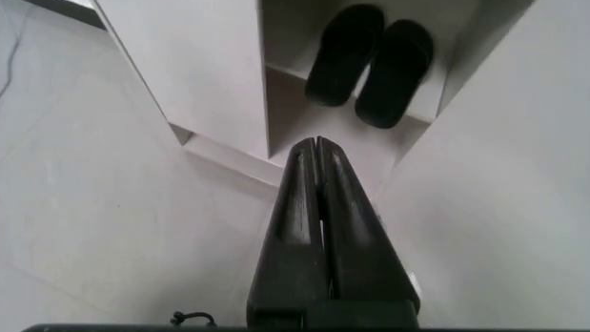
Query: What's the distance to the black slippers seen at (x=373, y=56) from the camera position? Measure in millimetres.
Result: The black slippers seen at (x=373, y=56) sits about 533 millimetres away.
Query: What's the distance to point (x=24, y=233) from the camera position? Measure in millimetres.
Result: Point (x=24, y=233) sits about 829 millimetres away.
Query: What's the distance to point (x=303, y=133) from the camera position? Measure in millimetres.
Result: Point (x=303, y=133) sits about 778 millimetres away.
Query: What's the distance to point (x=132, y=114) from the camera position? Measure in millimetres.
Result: Point (x=132, y=114) sits about 964 millimetres away.
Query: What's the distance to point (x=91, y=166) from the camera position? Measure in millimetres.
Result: Point (x=91, y=166) sits about 892 millimetres away.
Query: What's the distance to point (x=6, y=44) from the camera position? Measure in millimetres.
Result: Point (x=6, y=44) sits about 1073 millimetres away.
